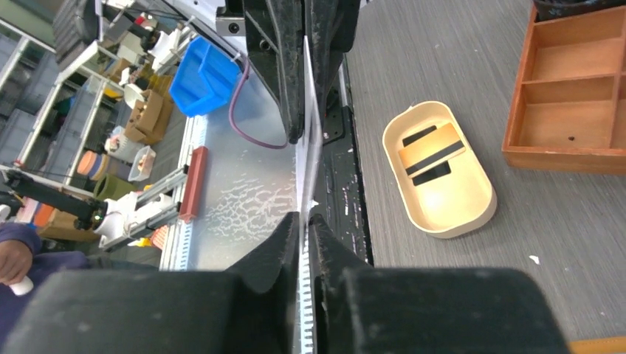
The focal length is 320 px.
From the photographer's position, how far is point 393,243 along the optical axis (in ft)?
1.478

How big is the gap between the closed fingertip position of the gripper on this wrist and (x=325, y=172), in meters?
0.434

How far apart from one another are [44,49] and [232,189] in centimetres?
411.5

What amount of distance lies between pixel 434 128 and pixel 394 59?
0.184 metres

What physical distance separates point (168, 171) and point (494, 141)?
9.886 ft

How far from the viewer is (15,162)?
10.083ft

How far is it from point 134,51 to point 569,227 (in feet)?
17.340

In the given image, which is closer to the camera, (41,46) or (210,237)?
(210,237)

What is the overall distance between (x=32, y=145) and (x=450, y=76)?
4035 mm

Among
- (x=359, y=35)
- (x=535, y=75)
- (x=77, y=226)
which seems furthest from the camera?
(x=77, y=226)

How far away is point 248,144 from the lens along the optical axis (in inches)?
30.44

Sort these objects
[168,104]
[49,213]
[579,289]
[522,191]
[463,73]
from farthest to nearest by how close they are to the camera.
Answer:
[168,104] > [49,213] > [463,73] > [522,191] > [579,289]

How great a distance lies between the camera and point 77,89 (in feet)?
12.524

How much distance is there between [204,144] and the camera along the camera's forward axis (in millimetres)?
918

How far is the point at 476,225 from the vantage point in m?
0.374

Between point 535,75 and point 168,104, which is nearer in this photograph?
point 535,75

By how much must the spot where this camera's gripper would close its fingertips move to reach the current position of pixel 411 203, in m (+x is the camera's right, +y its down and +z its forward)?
(0.143, 0.012, 0.288)

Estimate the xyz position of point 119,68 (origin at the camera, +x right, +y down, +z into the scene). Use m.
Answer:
(-2.746, -1.621, 4.573)

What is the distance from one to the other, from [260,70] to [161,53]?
1440 mm

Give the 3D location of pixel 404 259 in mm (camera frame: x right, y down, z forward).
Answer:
(129, 107, 434)

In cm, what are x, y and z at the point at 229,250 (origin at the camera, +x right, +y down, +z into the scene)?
(-16.6, 14.5, 66.8)

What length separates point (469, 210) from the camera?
1.310 ft

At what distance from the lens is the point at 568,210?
1.114 ft

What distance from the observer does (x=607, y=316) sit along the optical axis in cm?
29.3

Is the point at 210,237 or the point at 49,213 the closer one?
the point at 210,237

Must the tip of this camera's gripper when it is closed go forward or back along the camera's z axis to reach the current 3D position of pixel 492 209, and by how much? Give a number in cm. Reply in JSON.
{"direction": "forward", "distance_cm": 21.6}

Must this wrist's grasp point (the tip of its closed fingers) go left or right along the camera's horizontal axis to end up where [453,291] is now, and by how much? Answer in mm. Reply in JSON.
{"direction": "right", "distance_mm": 18}
